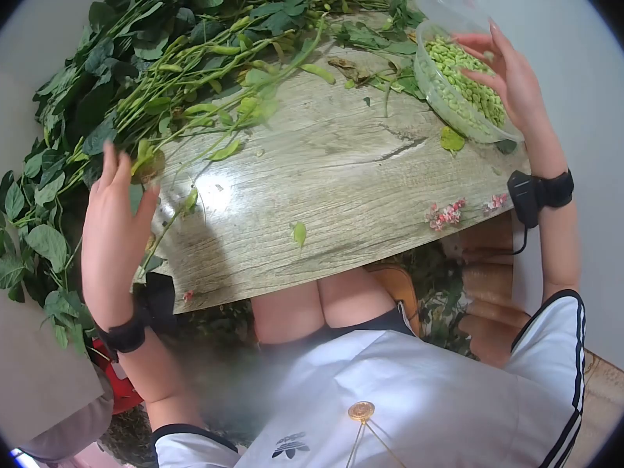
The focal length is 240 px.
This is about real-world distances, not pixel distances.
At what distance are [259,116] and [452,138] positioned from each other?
27.8cm

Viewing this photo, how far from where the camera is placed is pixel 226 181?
0.928 ft

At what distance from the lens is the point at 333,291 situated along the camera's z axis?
45.2 cm

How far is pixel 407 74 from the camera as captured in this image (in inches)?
11.45

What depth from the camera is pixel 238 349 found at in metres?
0.868

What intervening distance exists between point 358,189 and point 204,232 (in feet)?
0.651

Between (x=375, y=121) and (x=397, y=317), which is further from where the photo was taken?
(x=397, y=317)

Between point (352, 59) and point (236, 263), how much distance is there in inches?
13.74

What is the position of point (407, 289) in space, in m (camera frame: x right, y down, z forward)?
(0.254, 0.148, 0.592)

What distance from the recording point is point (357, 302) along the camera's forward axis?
450mm

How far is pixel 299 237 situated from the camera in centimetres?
27.8

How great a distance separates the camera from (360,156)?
0.286 m

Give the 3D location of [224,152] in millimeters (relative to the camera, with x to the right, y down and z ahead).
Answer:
(-111, -105, 281)

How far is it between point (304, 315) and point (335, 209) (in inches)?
9.38

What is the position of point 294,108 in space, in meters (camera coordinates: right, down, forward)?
(-0.022, -0.169, 0.291)

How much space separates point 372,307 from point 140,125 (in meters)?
0.518

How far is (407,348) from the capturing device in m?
0.301

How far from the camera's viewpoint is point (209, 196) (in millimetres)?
281

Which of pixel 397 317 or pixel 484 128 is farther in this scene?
pixel 397 317

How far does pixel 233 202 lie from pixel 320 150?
0.125 meters
